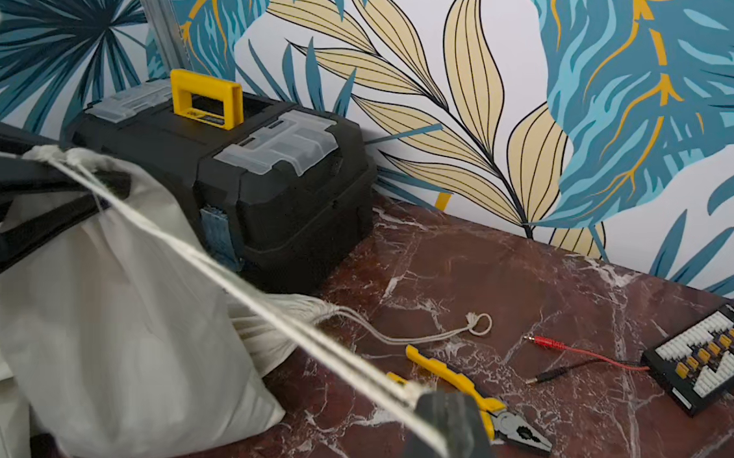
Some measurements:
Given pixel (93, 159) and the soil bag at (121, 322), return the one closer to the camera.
pixel (93, 159)

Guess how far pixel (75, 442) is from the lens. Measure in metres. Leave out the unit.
0.354

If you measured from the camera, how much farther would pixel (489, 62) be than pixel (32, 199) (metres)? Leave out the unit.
0.251

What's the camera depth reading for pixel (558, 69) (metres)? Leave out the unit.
0.487

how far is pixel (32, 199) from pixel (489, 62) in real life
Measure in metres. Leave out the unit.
0.461

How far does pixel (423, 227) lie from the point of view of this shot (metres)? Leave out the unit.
0.688

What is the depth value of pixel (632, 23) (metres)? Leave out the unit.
0.414

